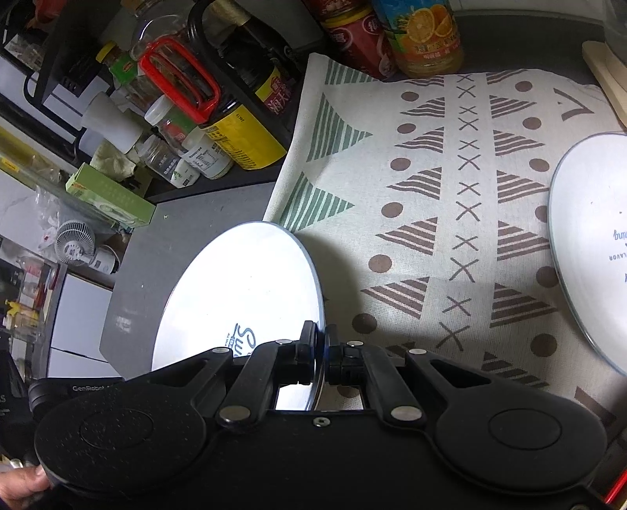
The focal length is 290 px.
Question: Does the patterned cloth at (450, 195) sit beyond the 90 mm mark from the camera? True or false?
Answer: True

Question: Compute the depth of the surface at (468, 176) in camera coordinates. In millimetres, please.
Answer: 195

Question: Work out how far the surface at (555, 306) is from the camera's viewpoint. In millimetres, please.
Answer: 134

